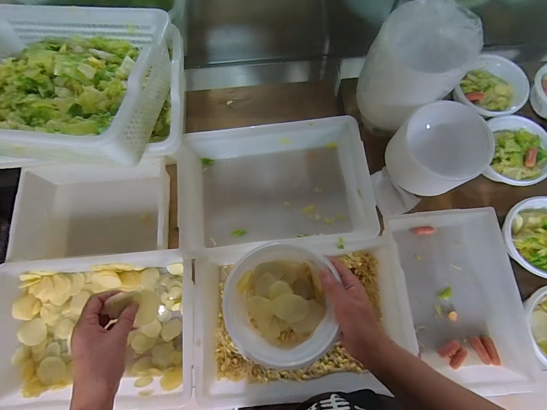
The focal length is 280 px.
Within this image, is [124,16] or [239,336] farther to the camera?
[124,16]

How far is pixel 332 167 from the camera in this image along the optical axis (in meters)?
0.67

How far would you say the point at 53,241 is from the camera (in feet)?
2.17

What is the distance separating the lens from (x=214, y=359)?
1.806 ft

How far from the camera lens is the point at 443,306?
60.3 cm

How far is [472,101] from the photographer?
662 millimetres

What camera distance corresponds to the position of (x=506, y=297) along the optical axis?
21.76 inches

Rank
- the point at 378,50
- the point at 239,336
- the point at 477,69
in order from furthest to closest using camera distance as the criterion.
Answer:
the point at 477,69
the point at 378,50
the point at 239,336

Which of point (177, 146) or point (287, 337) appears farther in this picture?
point (177, 146)

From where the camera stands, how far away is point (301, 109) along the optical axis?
747 millimetres

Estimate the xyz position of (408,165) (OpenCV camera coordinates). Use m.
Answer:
(0.274, -0.080, 0.558)

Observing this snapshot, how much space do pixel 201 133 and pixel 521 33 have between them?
0.91 meters

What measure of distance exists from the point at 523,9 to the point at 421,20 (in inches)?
20.42

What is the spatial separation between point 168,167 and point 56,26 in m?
0.38

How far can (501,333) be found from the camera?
21.93 inches

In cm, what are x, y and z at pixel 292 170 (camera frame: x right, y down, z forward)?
(4.7, -8.4, 67.2)

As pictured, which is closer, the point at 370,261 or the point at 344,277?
the point at 344,277

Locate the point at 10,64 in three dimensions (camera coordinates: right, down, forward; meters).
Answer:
(-0.544, -0.291, 0.570)

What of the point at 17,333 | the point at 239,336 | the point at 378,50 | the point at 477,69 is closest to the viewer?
the point at 239,336

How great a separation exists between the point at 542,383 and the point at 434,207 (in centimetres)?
128.0

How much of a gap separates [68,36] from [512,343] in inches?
43.79

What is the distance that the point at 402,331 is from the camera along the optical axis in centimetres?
53.3

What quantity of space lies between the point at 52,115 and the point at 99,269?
1.030ft
